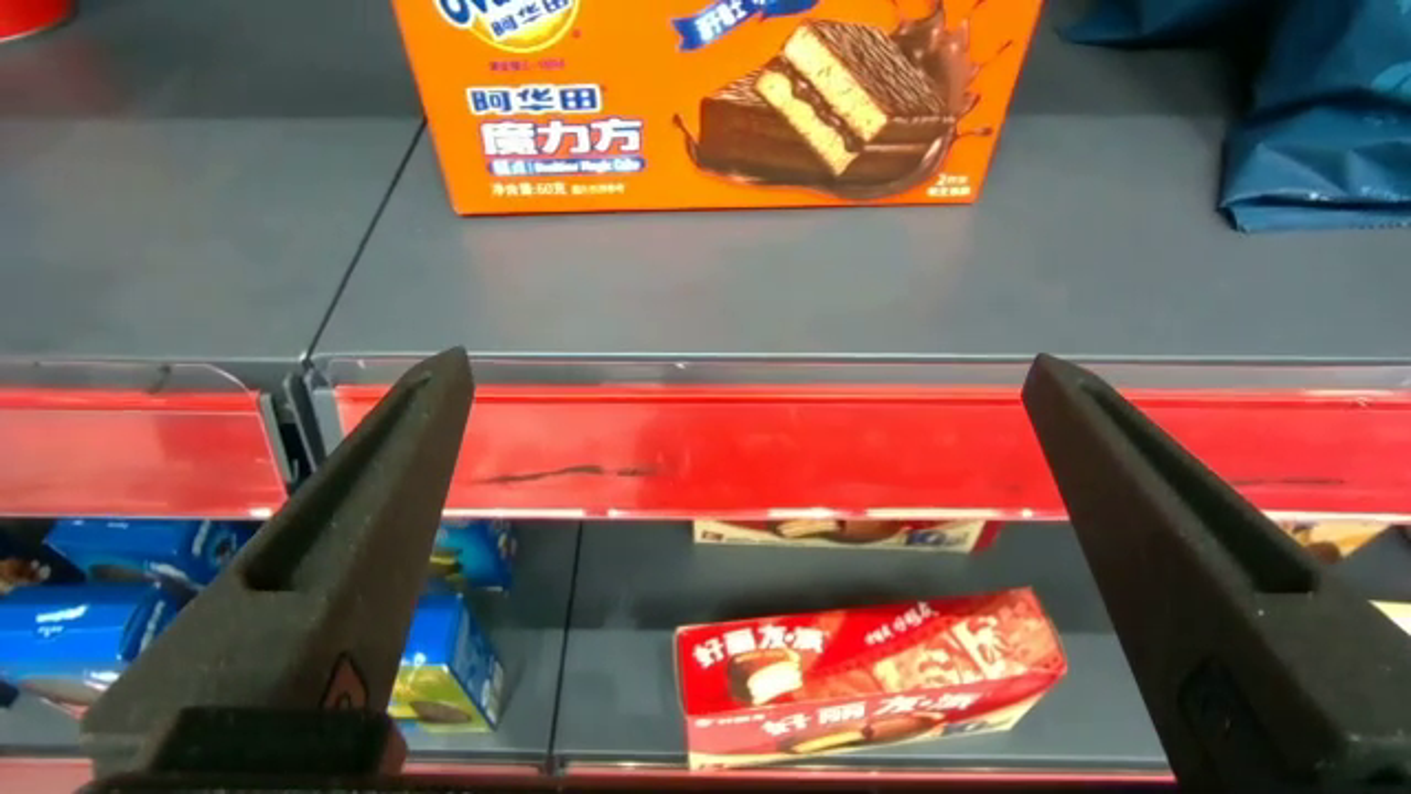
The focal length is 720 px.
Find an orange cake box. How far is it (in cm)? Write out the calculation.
Pixel: (609, 102)
Edge pixels: (426, 106), (1006, 106)
Apparent span = 1006 - 426 = 580 px
Actual span ≈ 17.3 cm
Distance from the camera = focal length * actual span / apparent span = 720 * 17.3 / 580 = 21.5 cm
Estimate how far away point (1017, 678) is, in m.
0.444
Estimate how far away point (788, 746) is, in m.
0.471
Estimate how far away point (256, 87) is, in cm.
29.3
